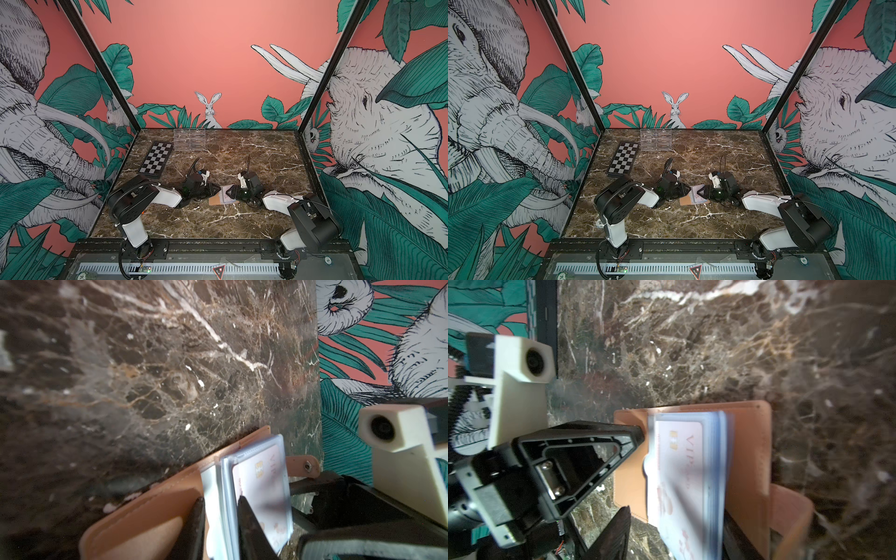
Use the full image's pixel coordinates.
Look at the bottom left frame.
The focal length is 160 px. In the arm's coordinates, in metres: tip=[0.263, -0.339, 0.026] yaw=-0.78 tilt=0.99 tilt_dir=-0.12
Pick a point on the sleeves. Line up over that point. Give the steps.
Sleeves: at (226, 474)
Going straight down, the gripper lands at: (201, 499)
Error right in the image ≈ 0.014 m
Error up in the image ≈ 0.014 m
Image right, in the arm's axes = (cos(yaw), sin(yaw)) = (cos(-0.78), sin(-0.78)) = (0.711, -0.703)
Image up, in the arm's axes = (-sin(yaw), cos(yaw)) = (0.703, 0.711)
Move = error right × image right + error up × image up = 0.014 × (0.711, -0.703) + 0.014 × (0.703, 0.711) = (0.020, 0.000) m
Target = tip + move = (0.263, -0.339) + (0.020, 0.000) = (0.283, -0.339) m
Distance to move = √(0.020² + 0.000²) = 0.02000 m
Lined up before the move (within 0.02 m)? 0.02000 ≥ 0.02, so no
